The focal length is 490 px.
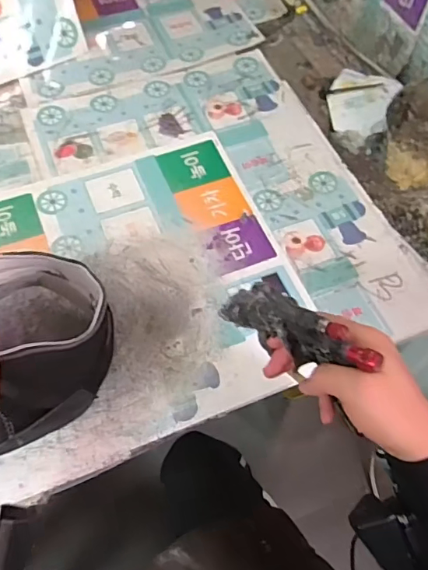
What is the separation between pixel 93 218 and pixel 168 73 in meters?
0.306

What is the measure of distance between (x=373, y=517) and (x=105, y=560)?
3.031ft

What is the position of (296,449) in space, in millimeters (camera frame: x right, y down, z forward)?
(195, 390, 1123)

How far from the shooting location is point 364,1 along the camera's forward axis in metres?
0.796

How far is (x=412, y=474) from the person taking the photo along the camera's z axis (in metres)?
0.368

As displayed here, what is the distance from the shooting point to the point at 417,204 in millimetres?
656

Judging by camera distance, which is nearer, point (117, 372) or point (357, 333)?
point (357, 333)

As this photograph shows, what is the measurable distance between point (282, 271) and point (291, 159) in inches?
7.61

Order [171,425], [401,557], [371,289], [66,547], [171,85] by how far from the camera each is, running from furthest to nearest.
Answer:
[66,547] → [171,85] → [371,289] → [171,425] → [401,557]

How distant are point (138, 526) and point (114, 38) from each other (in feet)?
3.298

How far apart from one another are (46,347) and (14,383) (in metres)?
0.045

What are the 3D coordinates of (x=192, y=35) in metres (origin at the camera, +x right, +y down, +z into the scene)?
(-0.035, -0.413, 0.845)

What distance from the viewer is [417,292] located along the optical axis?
58.6 cm

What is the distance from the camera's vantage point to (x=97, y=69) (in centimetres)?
80.7

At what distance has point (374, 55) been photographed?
80.2 centimetres

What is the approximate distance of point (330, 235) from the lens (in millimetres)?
633

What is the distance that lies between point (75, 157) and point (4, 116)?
0.145 m

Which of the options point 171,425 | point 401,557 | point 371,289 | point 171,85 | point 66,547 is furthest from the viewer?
point 66,547

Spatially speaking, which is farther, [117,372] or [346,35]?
[346,35]

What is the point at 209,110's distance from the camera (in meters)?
0.746

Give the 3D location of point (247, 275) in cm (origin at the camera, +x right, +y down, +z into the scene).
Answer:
(4.2, -1.0, 59.9)

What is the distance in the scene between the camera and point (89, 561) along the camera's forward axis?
42.07 inches

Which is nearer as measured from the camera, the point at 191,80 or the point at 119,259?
the point at 119,259
